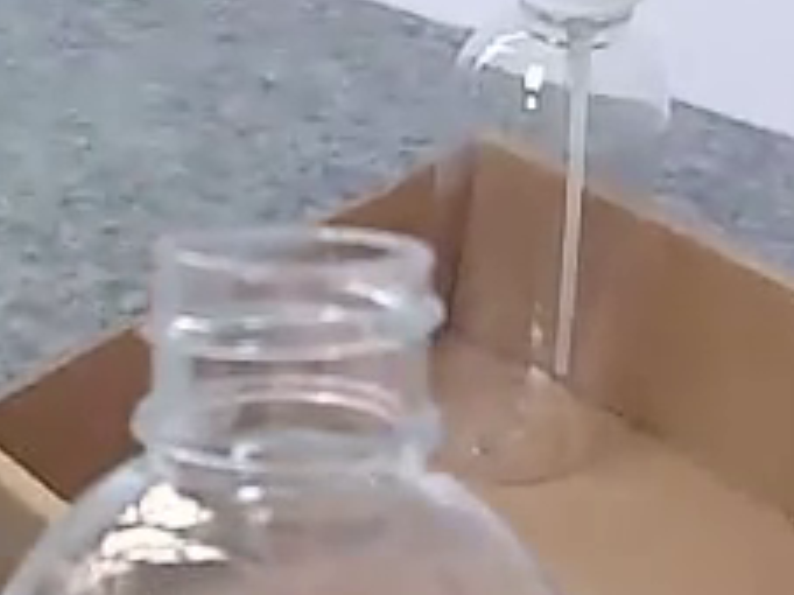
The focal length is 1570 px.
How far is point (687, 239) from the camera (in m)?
0.36
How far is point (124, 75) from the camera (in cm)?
53.0
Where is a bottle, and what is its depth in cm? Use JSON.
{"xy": [568, 75], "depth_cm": 32.7}
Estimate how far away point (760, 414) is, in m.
0.38
